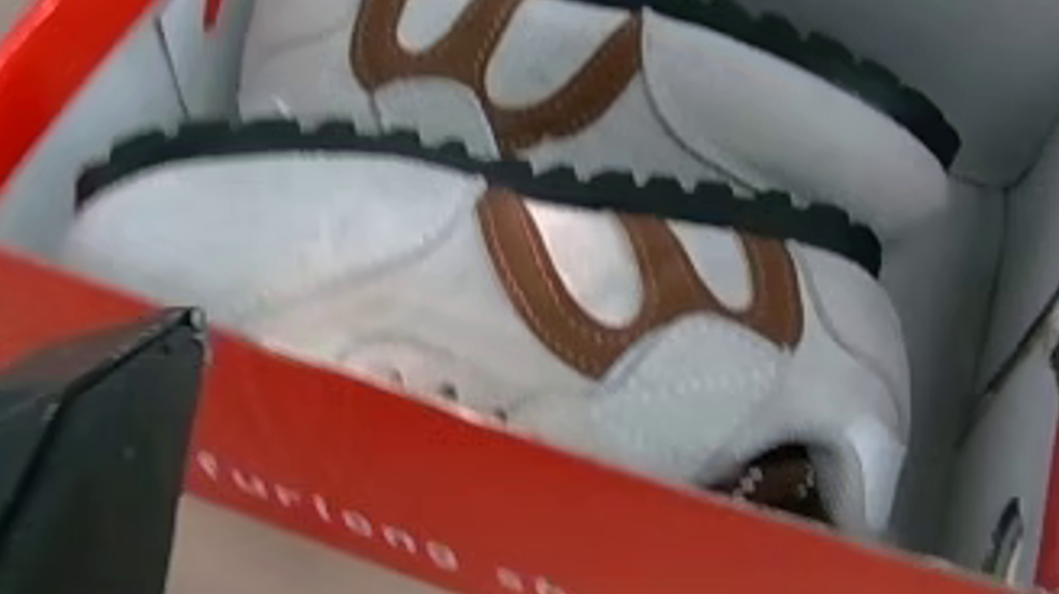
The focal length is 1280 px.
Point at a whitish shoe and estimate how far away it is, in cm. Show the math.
Position in the image: (579, 79)
Edges: (258, 7), (953, 136)
Apparent size = sqrt((953 - 258)^2 + (136 - 7)^2) = 707 px
Real size: about 14.7 cm
Distance = focal length * real size / apparent size = 1280 * 14.7 / 707 = 26.6 cm
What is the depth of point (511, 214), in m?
0.221
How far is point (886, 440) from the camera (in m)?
0.218
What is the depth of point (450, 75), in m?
0.258
